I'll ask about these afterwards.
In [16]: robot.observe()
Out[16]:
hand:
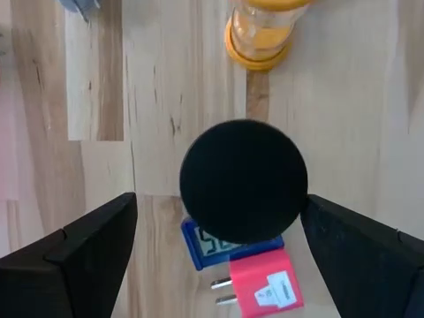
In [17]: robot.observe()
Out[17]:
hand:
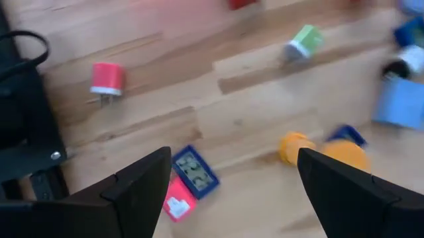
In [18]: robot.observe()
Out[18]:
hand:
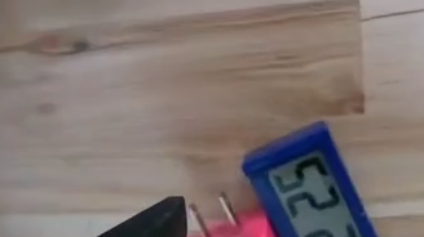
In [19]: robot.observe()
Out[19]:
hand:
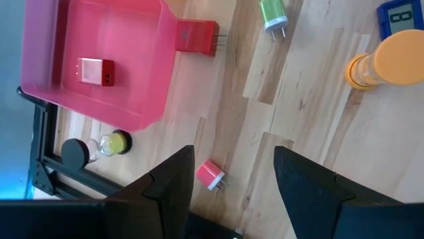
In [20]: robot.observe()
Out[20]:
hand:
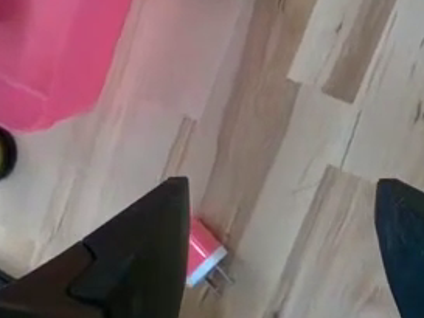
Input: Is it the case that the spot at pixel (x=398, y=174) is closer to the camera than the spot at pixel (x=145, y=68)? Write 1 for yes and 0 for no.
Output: 1
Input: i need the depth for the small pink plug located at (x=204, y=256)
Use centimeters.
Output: 31.9
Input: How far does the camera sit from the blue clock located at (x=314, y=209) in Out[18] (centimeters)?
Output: 15.6
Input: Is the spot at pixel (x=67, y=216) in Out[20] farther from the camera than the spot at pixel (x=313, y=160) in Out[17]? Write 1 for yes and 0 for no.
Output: 1
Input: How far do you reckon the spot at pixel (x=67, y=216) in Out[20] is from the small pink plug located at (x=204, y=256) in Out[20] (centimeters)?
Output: 12.1
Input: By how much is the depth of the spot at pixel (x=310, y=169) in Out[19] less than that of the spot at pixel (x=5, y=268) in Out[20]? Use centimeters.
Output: 32.9
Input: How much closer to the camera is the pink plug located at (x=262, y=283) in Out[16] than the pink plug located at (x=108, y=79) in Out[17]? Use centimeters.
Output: 6.5
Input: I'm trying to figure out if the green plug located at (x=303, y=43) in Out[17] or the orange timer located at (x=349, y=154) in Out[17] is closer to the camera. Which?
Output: orange timer
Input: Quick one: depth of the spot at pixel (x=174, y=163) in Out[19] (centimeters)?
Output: 8.3
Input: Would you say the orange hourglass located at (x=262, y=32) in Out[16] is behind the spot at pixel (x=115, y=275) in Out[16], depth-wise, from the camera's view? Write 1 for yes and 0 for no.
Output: 1
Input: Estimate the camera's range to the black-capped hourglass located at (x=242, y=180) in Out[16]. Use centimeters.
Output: 10.2
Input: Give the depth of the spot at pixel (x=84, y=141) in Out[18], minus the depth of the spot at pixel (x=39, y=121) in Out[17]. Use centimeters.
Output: -6.5
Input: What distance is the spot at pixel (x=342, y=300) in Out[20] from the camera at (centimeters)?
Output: 32.2
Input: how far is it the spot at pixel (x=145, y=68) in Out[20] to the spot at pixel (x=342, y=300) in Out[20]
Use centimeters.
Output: 20.0
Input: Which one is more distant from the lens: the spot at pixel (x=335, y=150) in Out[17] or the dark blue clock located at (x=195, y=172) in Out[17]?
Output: dark blue clock located at (x=195, y=172) in Out[17]
